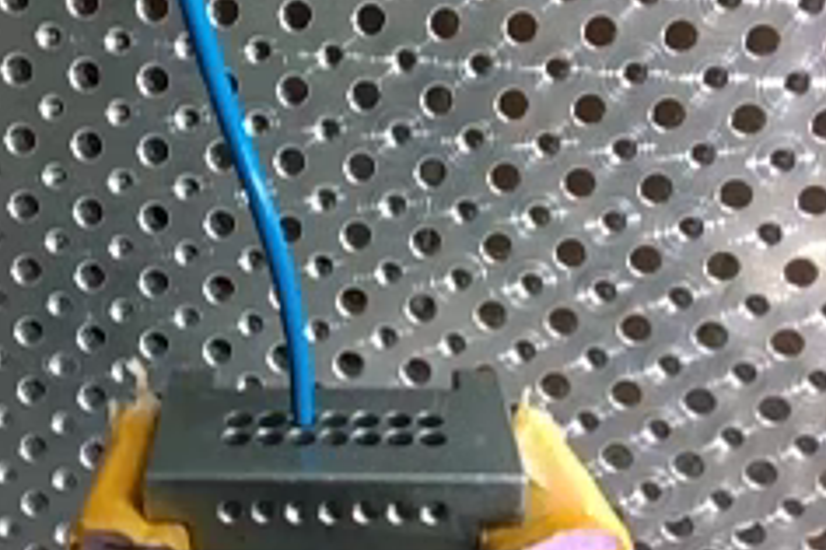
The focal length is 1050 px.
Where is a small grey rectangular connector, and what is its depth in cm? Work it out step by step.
Location: (390, 481)
Opposite edges: (152, 462), (519, 462)
Apparent size = 519 - 152 = 367 px
Real size ~ 4.0 cm
Distance from the camera = focal length * real size / apparent size = 1050 * 4.0 / 367 = 11.4 cm
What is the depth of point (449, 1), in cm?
27.8
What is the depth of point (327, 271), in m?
0.309
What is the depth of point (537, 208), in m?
0.294
